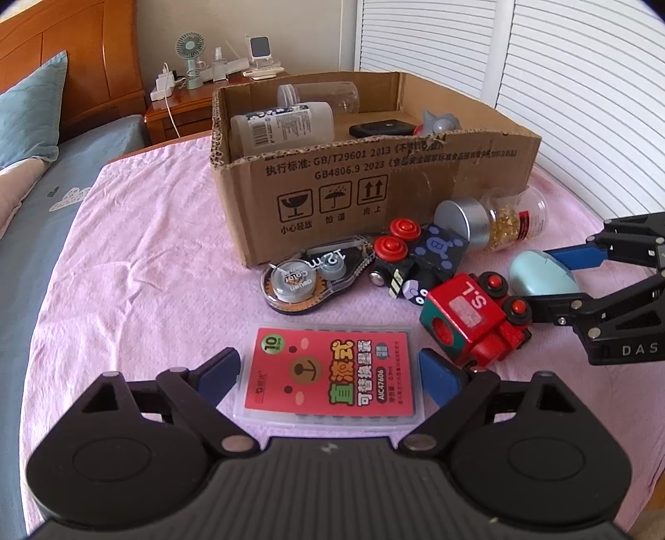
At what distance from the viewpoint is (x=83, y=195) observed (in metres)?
0.44

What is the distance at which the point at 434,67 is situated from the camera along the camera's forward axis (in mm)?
692

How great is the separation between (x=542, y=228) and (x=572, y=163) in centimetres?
38.9

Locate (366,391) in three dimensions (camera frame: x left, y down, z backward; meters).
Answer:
(-0.018, 0.052, -0.136)

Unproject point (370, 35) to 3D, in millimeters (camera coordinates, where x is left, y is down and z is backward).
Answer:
(-162, -927, -901)

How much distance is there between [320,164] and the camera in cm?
15.6

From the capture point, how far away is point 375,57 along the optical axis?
3.085 ft

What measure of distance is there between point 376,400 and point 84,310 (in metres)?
0.20

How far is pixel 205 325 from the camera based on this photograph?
0.558 feet

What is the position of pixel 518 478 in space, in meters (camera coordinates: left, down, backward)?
(-0.038, 0.039, -0.043)

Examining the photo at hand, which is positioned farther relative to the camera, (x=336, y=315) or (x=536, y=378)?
(x=336, y=315)

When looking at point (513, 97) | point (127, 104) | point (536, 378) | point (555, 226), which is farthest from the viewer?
point (127, 104)

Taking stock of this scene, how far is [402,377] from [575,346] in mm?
129

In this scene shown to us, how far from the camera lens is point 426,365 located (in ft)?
0.42

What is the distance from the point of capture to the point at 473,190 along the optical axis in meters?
0.21

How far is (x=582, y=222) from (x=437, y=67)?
0.69 meters

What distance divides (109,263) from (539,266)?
0.32m

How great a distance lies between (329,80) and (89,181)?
519mm

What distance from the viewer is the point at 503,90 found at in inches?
19.25

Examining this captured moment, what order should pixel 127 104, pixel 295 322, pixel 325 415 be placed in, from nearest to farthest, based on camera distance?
1. pixel 325 415
2. pixel 295 322
3. pixel 127 104

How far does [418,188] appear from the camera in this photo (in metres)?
0.19

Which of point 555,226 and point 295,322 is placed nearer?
point 295,322

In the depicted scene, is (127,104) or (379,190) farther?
(127,104)
